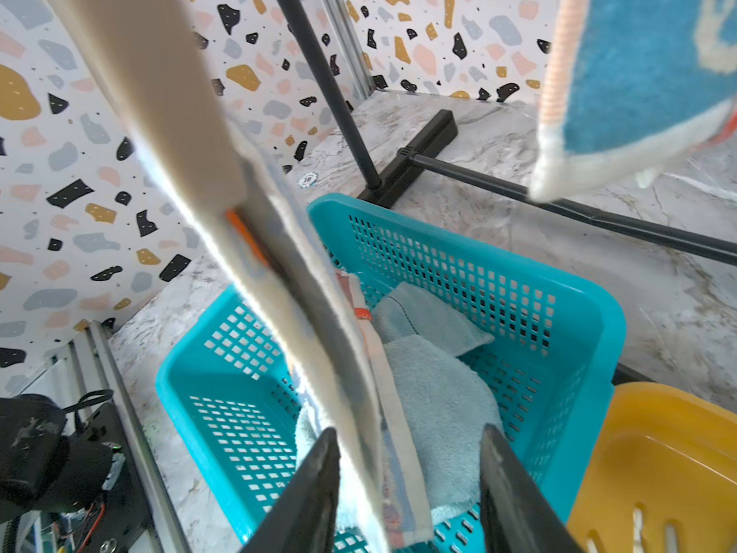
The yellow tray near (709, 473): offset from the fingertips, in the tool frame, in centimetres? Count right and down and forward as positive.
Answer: 21.3, 15.0, 8.7
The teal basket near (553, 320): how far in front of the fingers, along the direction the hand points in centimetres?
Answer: 16.4
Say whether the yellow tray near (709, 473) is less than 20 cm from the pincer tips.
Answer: no
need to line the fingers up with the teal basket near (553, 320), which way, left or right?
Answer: right
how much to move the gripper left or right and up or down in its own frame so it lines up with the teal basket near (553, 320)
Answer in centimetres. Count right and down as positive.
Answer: 11.8, 8.3
